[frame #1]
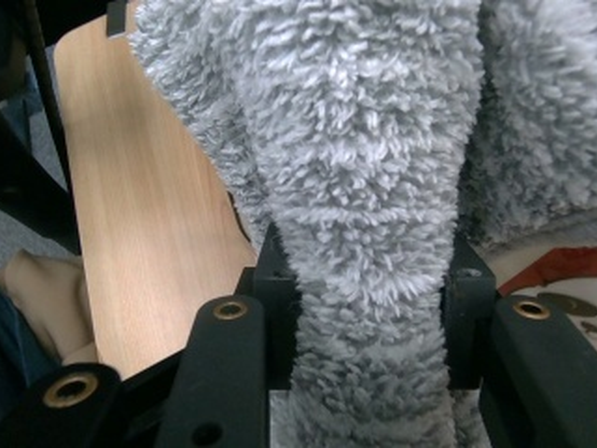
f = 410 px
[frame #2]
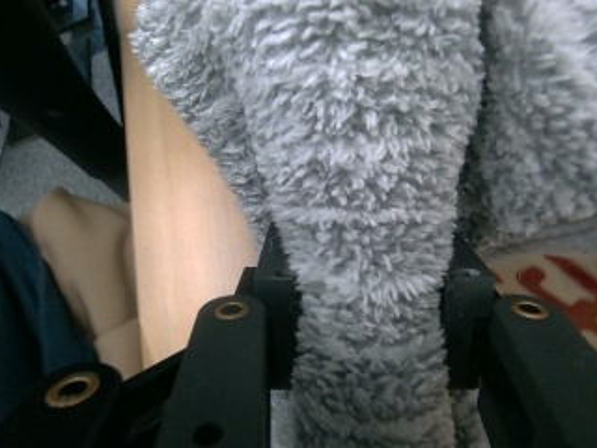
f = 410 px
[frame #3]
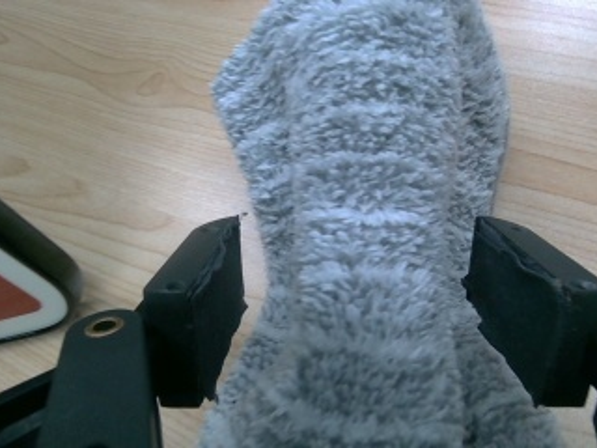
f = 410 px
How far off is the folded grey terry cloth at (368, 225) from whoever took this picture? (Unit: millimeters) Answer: 73 millimeters
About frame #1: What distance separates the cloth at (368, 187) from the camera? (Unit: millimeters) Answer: 69 millimeters
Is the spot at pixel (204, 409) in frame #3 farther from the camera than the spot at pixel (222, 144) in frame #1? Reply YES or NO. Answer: YES
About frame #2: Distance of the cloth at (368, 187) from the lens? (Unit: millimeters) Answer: 69 millimeters
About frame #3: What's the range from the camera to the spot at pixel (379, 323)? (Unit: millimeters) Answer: 73 millimeters
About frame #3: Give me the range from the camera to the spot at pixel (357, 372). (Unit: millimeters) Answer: 89 millimeters
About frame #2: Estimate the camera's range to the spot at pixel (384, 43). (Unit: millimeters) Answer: 64 millimeters
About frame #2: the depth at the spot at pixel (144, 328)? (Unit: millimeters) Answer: 233 millimeters
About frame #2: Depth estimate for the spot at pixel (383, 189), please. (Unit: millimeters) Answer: 69 millimeters
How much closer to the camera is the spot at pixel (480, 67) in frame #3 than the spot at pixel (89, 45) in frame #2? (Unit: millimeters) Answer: 1157 millimeters
